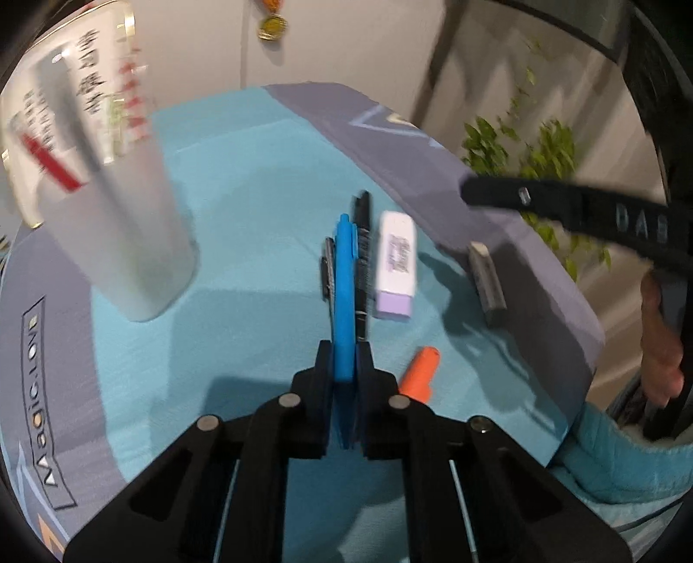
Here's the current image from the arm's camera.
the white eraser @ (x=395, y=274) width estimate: 2.4 cm
